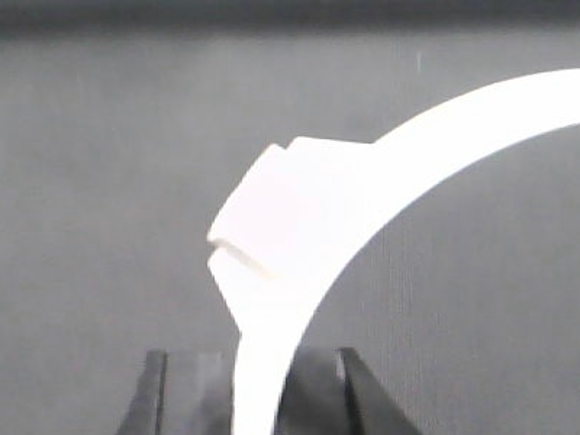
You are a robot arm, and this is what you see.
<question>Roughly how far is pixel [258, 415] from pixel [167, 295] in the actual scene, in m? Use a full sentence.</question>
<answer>Pixel [167, 295] lies at a distance from pixel [258, 415] of about 0.451 metres.</answer>
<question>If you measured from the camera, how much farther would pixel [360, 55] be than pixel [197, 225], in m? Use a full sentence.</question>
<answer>Along the depth axis, pixel [360, 55] lies beyond pixel [197, 225] by 0.270 metres.</answer>
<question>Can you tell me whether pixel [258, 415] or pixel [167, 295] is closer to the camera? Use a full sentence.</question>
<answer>Weighing pixel [258, 415] against pixel [167, 295] for camera distance, the nearer is pixel [258, 415].</answer>
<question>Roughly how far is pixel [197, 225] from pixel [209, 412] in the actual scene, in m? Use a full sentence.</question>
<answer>Pixel [209, 412] lies at a distance from pixel [197, 225] of about 0.519 metres.</answer>
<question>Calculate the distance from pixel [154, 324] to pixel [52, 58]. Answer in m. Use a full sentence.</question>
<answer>Pixel [154, 324] and pixel [52, 58] sit about 0.568 metres from each other.</answer>
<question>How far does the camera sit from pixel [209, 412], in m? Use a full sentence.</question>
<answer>Pixel [209, 412] is at a depth of 0.093 metres.</answer>
